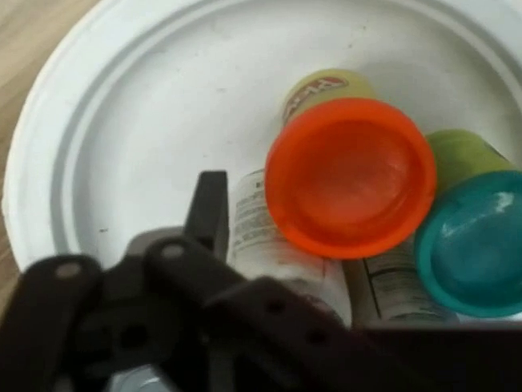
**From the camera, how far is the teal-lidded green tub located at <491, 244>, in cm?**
18.2 centimeters

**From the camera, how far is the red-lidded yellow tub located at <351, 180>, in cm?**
17.3 centimeters

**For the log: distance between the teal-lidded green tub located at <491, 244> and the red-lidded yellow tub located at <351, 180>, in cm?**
5.0 centimeters

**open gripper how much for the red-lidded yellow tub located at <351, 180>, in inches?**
2.0 inches

